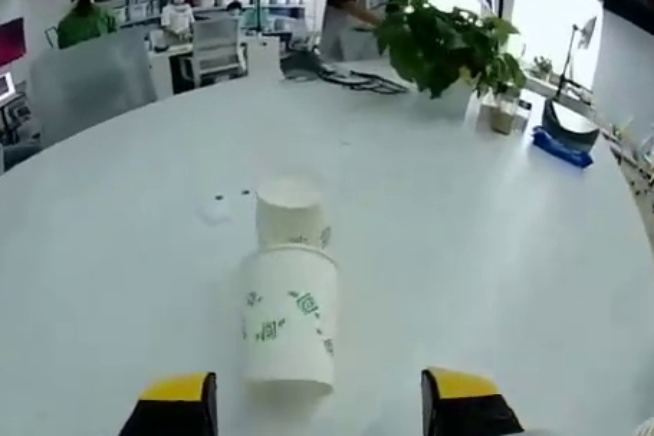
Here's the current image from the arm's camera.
The true width of the paper cup at pixel (289, 298) is 2in.
The 3D distance between the paper cup at pixel (289, 298) and the potted plant at pixel (440, 49) comes to 24in.
Relative to the camera, the paper cup at pixel (289, 298) sits at a depth of 7in.
